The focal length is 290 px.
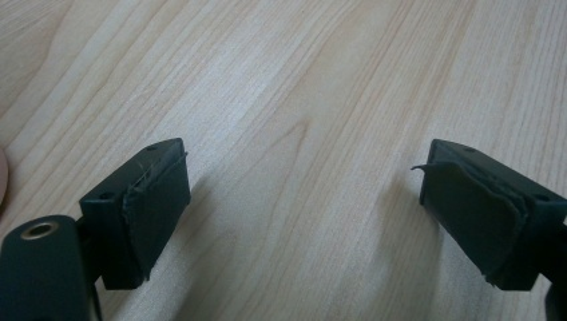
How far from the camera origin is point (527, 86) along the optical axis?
121 mm

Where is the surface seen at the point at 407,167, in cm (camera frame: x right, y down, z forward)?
(4.6, 0.3, 10.5)

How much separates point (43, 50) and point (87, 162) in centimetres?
6.5

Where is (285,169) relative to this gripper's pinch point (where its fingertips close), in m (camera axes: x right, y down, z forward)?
(-0.010, -0.003, -0.008)

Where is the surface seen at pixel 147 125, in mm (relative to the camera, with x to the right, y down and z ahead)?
(-52, -13, 112)

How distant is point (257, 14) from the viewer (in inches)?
5.44

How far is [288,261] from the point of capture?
91mm

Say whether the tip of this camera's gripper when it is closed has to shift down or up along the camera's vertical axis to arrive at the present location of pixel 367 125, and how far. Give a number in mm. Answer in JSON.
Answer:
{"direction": "up", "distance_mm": 20}

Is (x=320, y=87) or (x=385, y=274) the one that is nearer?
(x=385, y=274)

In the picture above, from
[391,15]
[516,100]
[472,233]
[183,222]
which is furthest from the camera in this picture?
[391,15]

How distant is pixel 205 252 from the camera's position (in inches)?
3.63

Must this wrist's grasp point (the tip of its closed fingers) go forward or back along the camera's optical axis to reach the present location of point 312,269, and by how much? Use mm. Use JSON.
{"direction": "back", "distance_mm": 22}

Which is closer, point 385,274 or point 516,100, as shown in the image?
point 385,274

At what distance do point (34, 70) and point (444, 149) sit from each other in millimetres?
162

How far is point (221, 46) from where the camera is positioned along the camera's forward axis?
12.9cm

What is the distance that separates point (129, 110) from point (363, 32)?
4.24 inches

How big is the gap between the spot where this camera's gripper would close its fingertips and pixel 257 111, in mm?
33

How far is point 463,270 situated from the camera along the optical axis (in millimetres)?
91

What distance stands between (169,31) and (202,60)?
2.5cm

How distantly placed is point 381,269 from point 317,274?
2.0 cm

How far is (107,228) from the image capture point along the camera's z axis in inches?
2.37

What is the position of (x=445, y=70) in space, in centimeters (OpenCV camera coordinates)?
(7.1, -3.9, 12.5)

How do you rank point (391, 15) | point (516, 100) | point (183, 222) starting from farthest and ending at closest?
point (391, 15) > point (516, 100) > point (183, 222)

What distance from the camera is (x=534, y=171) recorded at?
0.345ft

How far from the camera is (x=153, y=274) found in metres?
0.089

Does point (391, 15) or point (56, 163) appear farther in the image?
point (391, 15)

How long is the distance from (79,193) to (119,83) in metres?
0.048
